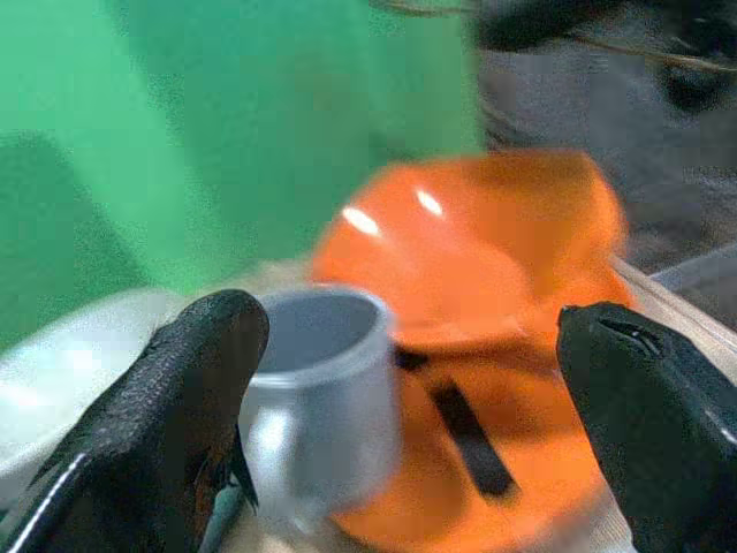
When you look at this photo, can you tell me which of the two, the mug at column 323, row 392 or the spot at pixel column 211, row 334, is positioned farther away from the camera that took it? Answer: Looks like the mug at column 323, row 392.
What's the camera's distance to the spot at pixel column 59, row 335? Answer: About 0.322 metres from the camera.
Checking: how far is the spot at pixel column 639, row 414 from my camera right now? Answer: It's 0.073 metres away.
